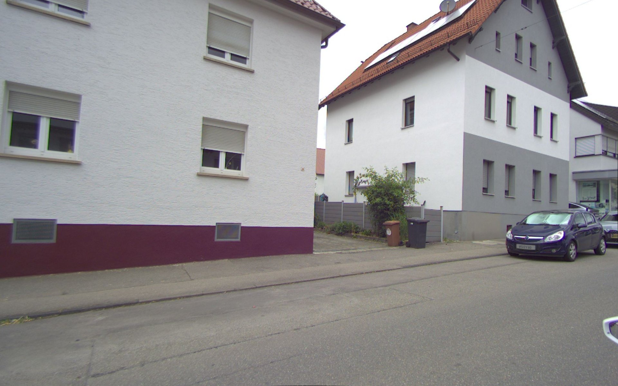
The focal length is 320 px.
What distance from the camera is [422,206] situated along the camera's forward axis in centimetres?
1239

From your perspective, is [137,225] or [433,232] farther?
[433,232]

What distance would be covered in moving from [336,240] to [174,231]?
257 inches

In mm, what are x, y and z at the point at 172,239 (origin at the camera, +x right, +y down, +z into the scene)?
(-3382, 1037, 7708)

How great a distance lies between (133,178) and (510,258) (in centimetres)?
1021

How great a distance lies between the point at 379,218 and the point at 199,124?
8.30 m

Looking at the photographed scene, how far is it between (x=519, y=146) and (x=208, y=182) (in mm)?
15328

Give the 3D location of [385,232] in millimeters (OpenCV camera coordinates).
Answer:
(2803, 1337, 11929)

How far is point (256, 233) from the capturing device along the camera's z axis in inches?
347

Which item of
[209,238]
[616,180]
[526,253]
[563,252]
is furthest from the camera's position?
[616,180]

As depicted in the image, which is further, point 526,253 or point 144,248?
point 526,253

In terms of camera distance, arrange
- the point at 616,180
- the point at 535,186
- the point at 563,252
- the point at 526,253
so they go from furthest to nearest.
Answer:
the point at 616,180
the point at 535,186
the point at 526,253
the point at 563,252

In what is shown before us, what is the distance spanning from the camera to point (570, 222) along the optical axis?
944cm

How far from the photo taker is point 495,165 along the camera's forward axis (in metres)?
14.7

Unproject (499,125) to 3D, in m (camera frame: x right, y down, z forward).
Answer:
(8.85, -3.16, 14.93)

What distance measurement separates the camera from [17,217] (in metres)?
6.25

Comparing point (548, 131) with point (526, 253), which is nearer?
point (526, 253)

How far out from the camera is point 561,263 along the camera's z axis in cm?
832

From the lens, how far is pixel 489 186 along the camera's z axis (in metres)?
14.6

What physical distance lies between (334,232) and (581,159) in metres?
20.7

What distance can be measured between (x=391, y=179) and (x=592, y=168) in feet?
60.3

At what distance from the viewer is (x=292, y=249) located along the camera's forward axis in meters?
9.38

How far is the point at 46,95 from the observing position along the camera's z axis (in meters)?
6.65
